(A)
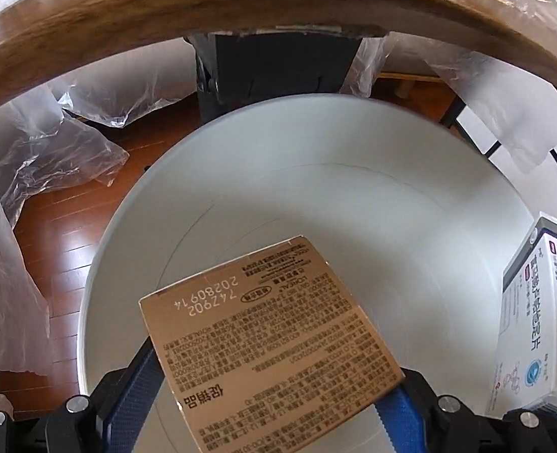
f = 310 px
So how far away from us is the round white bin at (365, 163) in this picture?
18.1cm.
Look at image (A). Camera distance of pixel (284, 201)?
18.1cm.
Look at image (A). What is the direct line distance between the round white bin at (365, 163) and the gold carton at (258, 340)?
14.0cm.
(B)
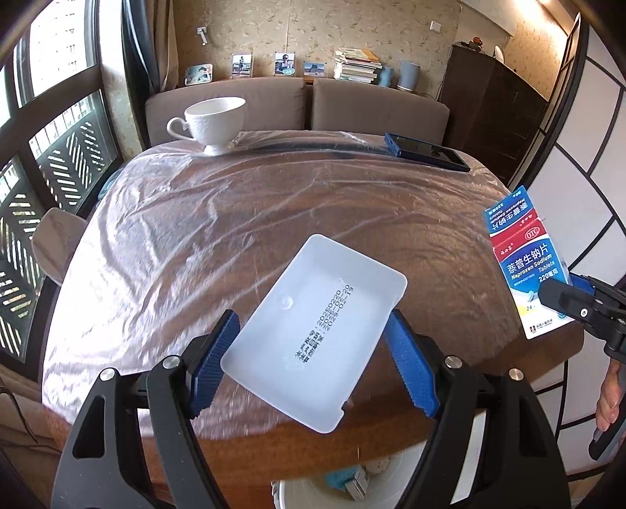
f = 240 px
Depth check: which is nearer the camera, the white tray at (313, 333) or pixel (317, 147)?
The white tray at (313, 333).
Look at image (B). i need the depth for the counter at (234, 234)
21.1cm.
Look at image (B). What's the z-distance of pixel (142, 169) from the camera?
27.5cm.
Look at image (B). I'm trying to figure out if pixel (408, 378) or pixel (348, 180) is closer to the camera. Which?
Pixel (408, 378).
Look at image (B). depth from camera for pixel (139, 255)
18.6cm.
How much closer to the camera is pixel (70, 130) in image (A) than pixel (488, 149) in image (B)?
77.3cm.
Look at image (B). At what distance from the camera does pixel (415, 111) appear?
120.4cm.
